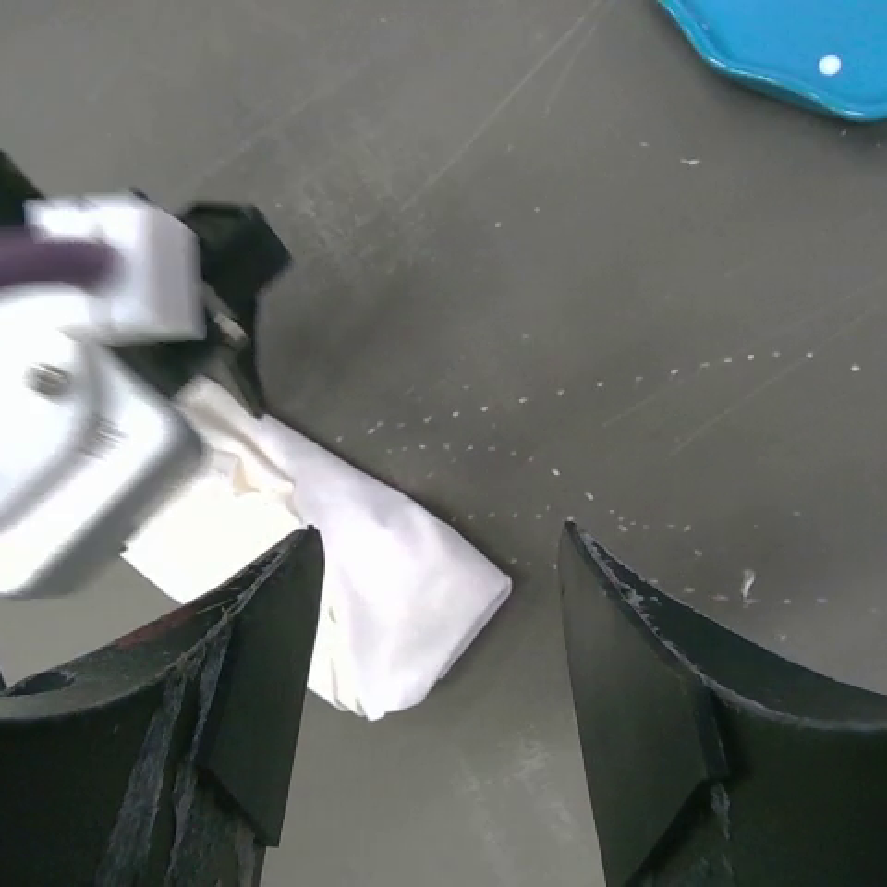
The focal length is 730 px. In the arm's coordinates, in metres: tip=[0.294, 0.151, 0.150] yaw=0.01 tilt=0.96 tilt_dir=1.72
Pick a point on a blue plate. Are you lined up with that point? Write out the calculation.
Blue plate: at (858, 60)
Where the gripper would land, going straight down: (512, 525)
Offset right in the image ≈ 0.126 m
Offset up in the image ≈ 0.167 m
Image right, in the arm's axes = (cos(yaw), sin(yaw)) = (cos(0.01), sin(0.01)) = (1.000, 0.010)
Image up, in the arm's axes = (-sin(yaw), cos(yaw)) = (-0.010, 1.000)
Move = offset right × image right + offset up × image up = 0.126 × (1.000, 0.010) + 0.167 × (-0.010, 1.000) = (0.124, 0.168) m
Target = tip + move = (0.294, 0.151) + (0.124, 0.168) = (0.418, 0.319) m
Distance to move = √(0.124² + 0.168²) = 0.209 m
Lined up (within 0.02 m)? 0.209 ≥ 0.02, so no
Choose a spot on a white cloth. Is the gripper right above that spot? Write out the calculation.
White cloth: at (411, 592)
Where the gripper would land, going straight down: (512, 525)
Offset right in the image ≈ -0.039 m
Offset up in the image ≈ -0.026 m
Image right, in the arm's axes = (cos(yaw), sin(yaw)) = (cos(0.01), sin(0.01)) = (1.000, 0.010)
Image up, in the arm's axes = (-sin(yaw), cos(yaw)) = (-0.010, 1.000)
Move = offset right × image right + offset up × image up = -0.039 × (1.000, 0.010) + (-0.026) × (-0.010, 1.000) = (-0.039, -0.026) m
Target = tip + move = (0.294, 0.151) + (-0.039, -0.026) = (0.255, 0.125) m
Distance to move = √((-0.039)² + (-0.026)²) = 0.047 m
Lined up (within 0.02 m)? 0.047 ≥ 0.02, so no
